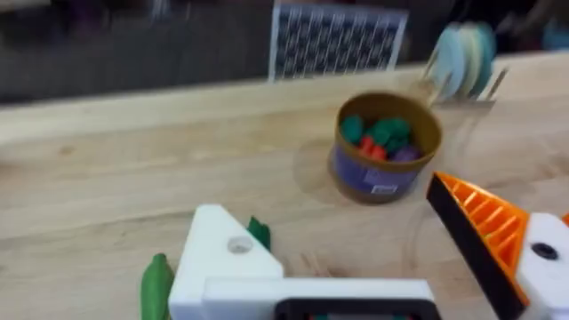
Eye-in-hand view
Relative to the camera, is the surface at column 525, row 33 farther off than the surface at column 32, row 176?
Yes
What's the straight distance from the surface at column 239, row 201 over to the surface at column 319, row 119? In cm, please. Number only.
22.1
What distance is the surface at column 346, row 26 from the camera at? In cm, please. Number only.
158.4
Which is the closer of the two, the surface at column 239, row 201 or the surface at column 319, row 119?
surface at column 239, row 201
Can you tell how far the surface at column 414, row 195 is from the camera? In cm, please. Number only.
47.7
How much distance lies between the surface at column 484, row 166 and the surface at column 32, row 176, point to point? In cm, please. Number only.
70.4
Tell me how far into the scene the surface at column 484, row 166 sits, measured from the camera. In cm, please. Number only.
51.7
